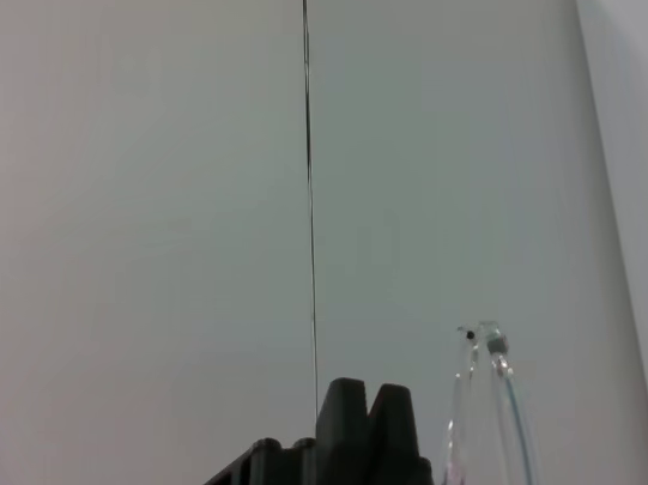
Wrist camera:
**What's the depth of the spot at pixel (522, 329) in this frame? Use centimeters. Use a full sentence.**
From the lens, the spot at pixel (522, 329) is about 81.8 centimeters away.

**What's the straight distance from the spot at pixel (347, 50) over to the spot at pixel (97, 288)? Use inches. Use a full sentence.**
A string stretched from the spot at pixel (347, 50) to the spot at pixel (97, 288) would measure 16.7 inches.

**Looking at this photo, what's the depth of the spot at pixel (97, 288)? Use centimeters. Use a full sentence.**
The camera is separated from the spot at pixel (97, 288) by 80.1 centimeters.

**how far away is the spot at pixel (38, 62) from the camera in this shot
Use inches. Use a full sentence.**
The z-distance from the camera to the spot at pixel (38, 62) is 35.1 inches.

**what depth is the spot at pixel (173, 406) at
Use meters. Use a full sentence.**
The spot at pixel (173, 406) appears at a camera distance of 0.766 meters.

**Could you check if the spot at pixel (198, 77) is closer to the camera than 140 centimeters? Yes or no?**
Yes

